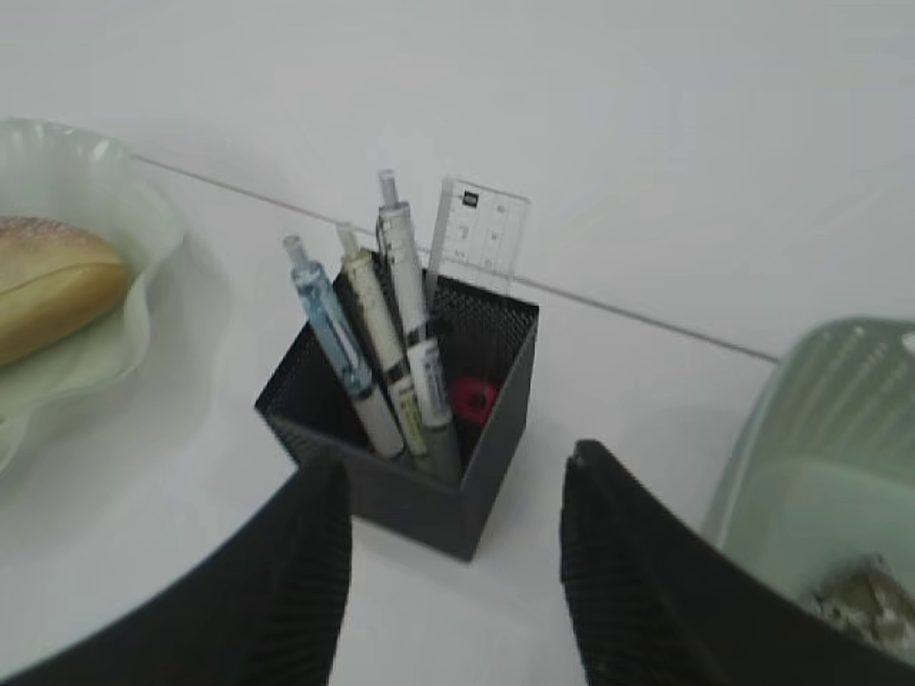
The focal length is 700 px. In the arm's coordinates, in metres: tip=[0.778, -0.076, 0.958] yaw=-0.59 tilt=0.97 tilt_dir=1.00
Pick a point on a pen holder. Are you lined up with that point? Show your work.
Pen holder: pixel (488, 336)
Spot straight below the gripper: (460, 625)
Gap right in the picture ≈ 0.012 m
Gap up in the picture ≈ 0.088 m
Picture right, in the arm's axes = (cos(yaw), sin(yaw)) = (cos(-0.59), sin(-0.59)) = (0.831, -0.556)
Picture up, in the arm's axes = (-sin(yaw), cos(yaw)) = (0.556, 0.831)
Move = gap right * picture right + gap up * picture up = 0.012 * (0.831, -0.556) + 0.088 * (0.556, 0.831) = (0.059, 0.066) m
New position = tip + move = (0.778, -0.076) + (0.059, 0.066) = (0.837, -0.010) m
Distance to move = sqrt(0.059^2 + 0.066^2) = 0.089 m
Lined up (within 0.02 m)? 0.089 >= 0.02, so no
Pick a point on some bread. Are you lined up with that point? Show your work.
Bread: pixel (65, 277)
Spot straight below the gripper: (460, 625)
Gap right in the picture ≈ -0.180 m
Gap up in the picture ≈ 0.147 m
Picture right, in the arm's axes = (cos(yaw), sin(yaw)) = (cos(-0.59), sin(-0.59)) = (0.831, -0.556)
Picture up, in the arm's axes = (-sin(yaw), cos(yaw)) = (0.556, 0.831)
Move = gap right * picture right + gap up * picture up = -0.180 * (0.831, -0.556) + 0.147 * (0.556, 0.831) = (-0.068, 0.222) m
New position = tip + move = (0.778, -0.076) + (-0.068, 0.222) = (0.710, 0.146) m
Distance to move = sqrt((-0.068)^2 + 0.222^2) = 0.232 m
Lined up (within 0.02 m)? 0.232 >= 0.02, so no
